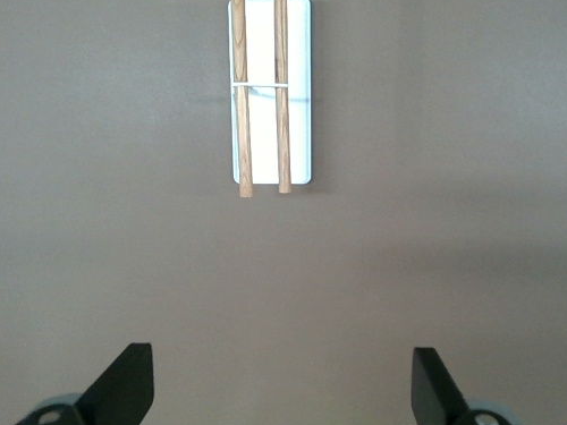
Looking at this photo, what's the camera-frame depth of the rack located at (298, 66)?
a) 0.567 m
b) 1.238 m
a)
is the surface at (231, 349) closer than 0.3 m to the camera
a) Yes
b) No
b)
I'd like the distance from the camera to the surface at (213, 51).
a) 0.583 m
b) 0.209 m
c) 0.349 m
a)
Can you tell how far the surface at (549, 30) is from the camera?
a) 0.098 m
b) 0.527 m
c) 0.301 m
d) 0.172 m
b)
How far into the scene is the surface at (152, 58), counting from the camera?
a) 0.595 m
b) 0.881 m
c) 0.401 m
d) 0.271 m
a)
